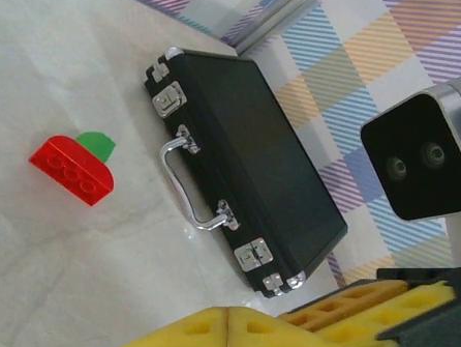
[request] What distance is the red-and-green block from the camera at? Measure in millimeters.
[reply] 324 millimetres or so.
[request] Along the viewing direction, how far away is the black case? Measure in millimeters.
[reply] It's about 454 millimetres away.
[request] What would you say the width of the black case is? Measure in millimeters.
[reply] 296 millimetres or so.
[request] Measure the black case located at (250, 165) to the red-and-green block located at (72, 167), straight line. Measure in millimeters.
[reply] That's roughly 199 millimetres.
